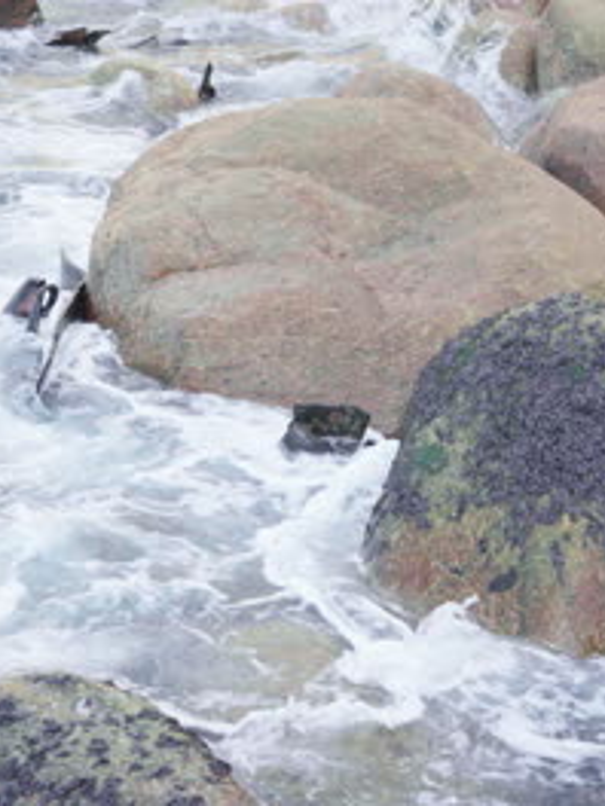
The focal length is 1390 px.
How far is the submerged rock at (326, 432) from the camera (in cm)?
542.6
